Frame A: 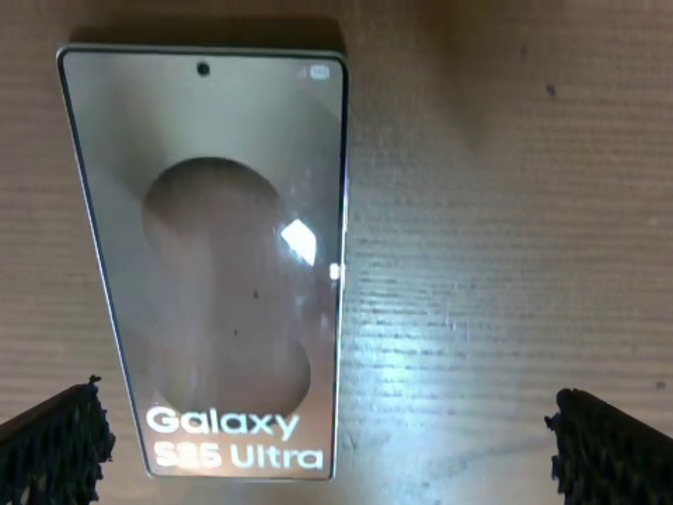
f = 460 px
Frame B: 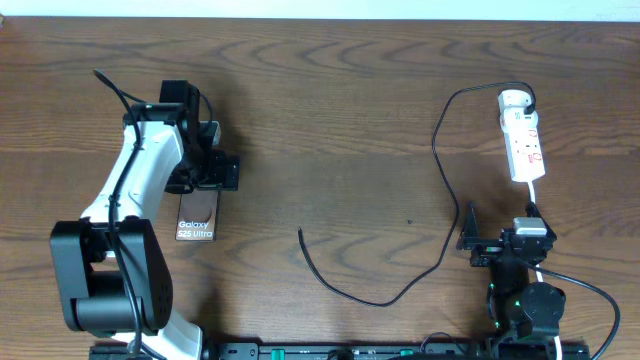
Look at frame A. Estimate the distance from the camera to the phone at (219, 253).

14.4 cm

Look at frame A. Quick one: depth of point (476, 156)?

14.1 cm

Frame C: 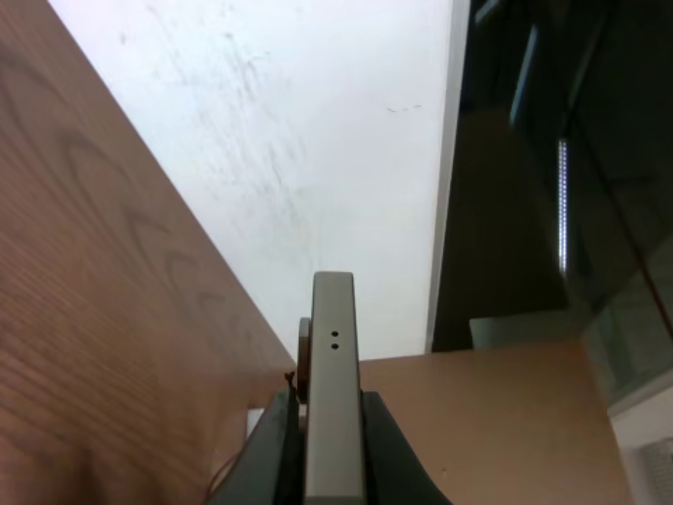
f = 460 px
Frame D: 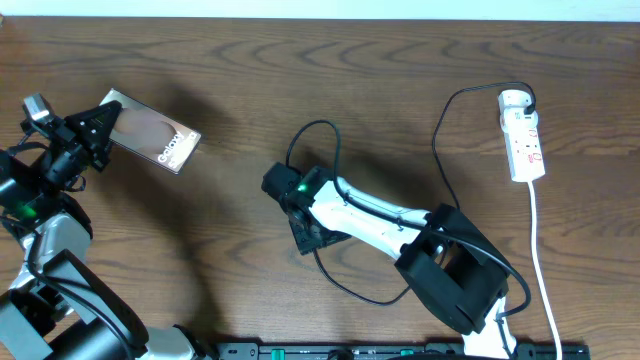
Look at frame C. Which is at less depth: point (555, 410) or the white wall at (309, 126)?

the white wall at (309, 126)

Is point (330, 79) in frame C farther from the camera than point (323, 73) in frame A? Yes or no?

yes

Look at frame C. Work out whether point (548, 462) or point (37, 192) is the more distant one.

point (548, 462)

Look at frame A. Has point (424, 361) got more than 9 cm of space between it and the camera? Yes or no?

yes

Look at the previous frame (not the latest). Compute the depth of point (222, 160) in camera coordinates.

58.2 cm

